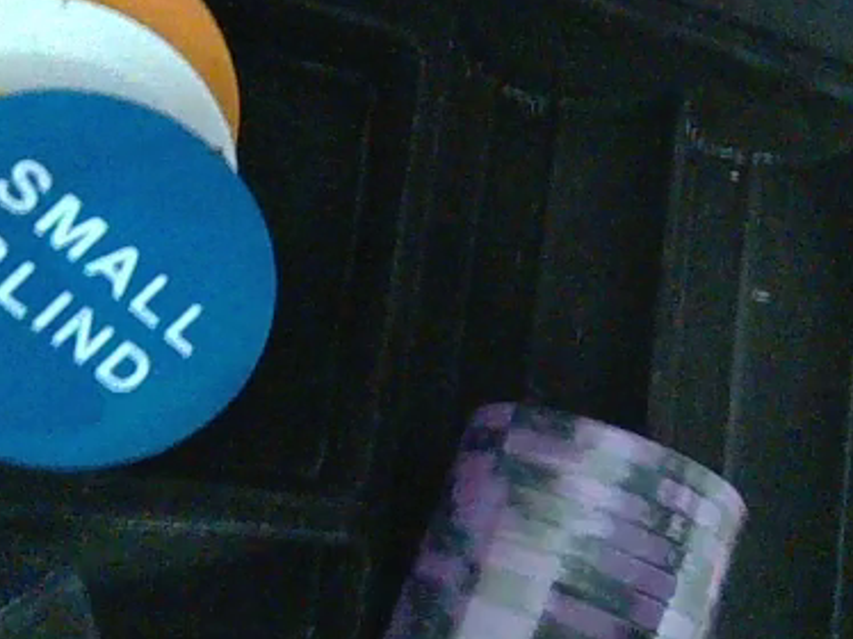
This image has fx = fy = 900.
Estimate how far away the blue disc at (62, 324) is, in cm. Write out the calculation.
Real size: about 4.8 cm
Endpoints: (62, 92), (62, 468)
Apparent size = 468 - 92 = 376 px
Distance from the camera = focal length * real size / apparent size = 900 * 4.8 / 376 = 11.5 cm
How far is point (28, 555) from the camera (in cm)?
11.6
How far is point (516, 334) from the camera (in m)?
0.15
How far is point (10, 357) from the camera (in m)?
0.11
